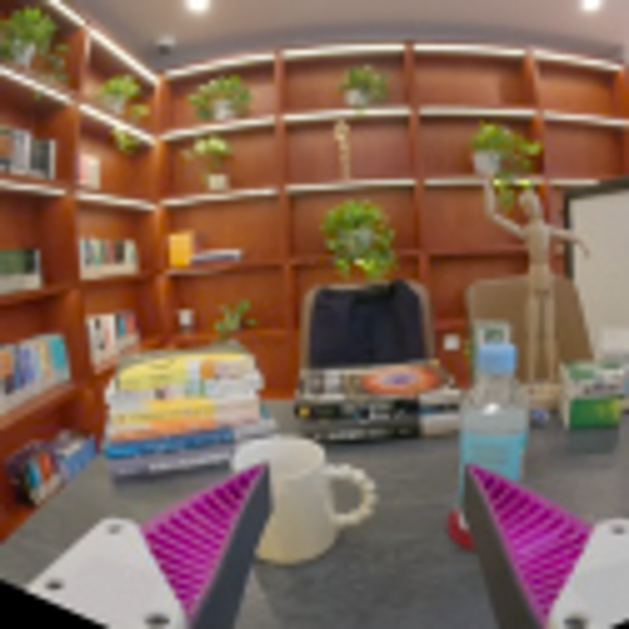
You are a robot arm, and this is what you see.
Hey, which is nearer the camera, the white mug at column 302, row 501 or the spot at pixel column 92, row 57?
the white mug at column 302, row 501
